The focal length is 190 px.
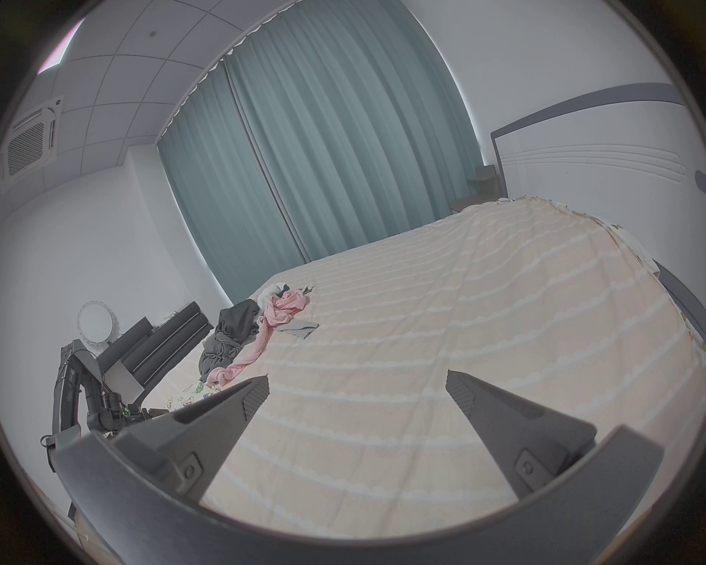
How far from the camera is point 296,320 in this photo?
69.3 cm

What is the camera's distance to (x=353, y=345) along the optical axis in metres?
0.467

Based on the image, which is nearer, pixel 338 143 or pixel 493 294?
pixel 493 294

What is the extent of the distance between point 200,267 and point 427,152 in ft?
9.517

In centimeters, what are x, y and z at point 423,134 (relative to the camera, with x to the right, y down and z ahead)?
(52.9, -110.2, 114.9)

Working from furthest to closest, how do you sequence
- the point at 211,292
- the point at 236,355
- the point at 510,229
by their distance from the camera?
the point at 211,292
the point at 236,355
the point at 510,229

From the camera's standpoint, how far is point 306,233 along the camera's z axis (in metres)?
1.744

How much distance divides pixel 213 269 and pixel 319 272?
6.746 ft

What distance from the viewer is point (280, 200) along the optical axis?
1.644m

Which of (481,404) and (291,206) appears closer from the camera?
(481,404)

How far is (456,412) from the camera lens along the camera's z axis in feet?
0.760

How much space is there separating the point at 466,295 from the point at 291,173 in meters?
1.666

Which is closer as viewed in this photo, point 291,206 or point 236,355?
point 236,355

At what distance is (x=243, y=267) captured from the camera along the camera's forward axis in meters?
2.133

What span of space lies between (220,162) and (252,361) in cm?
210.9

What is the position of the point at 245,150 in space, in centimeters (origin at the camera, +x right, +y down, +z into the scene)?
(-103.3, -127.1, 144.8)

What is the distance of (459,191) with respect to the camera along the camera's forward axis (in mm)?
1331

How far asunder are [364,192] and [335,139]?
48.9 centimetres

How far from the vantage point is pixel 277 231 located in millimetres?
1800

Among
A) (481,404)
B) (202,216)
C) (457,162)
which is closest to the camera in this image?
(481,404)

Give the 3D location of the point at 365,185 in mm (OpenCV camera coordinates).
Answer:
(102, -779, 1421)

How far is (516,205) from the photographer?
0.588 meters

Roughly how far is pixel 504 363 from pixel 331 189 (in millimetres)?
1604
